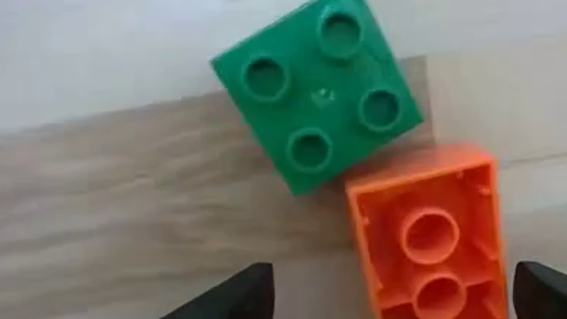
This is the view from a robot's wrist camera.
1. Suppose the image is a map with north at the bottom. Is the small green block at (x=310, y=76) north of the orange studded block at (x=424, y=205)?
no
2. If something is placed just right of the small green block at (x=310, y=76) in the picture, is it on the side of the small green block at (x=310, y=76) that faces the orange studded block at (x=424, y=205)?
yes
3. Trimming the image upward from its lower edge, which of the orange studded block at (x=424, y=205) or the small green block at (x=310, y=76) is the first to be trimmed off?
the orange studded block
